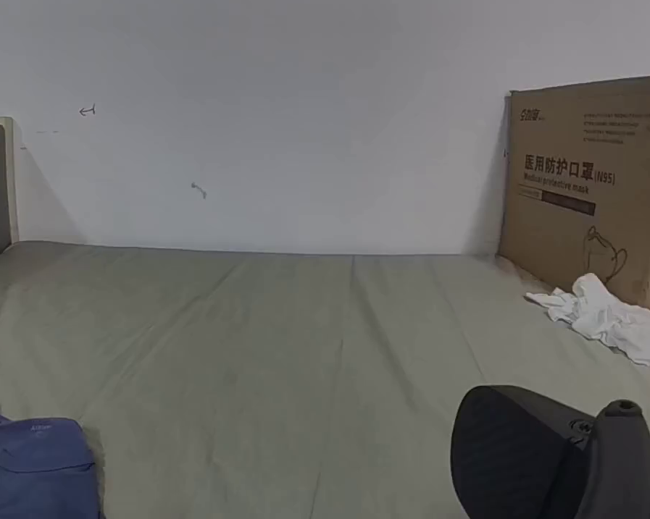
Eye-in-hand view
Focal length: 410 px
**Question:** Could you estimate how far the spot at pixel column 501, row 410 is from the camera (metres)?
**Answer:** 0.083m

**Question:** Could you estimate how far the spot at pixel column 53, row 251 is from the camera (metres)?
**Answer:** 0.954m

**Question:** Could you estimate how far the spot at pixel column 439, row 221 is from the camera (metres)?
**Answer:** 1.232m

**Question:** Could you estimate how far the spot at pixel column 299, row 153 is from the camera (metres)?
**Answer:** 1.105m

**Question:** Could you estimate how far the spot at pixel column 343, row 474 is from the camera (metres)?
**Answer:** 0.393m

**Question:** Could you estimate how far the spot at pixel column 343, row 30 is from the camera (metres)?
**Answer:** 1.021m

